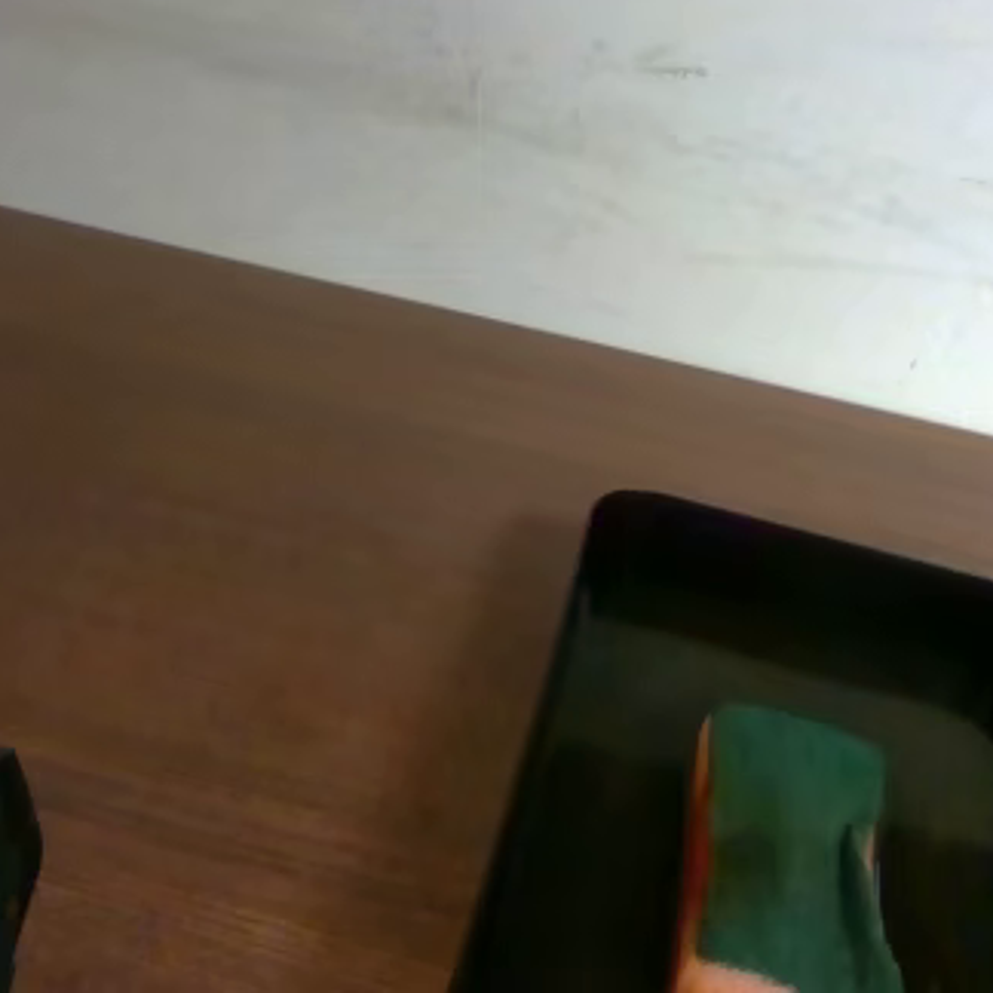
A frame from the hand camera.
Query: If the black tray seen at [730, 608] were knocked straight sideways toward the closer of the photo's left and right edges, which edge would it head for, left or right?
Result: Right.
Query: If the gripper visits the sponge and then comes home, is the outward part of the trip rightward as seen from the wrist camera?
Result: Yes.
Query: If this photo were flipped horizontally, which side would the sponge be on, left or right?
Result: Left.
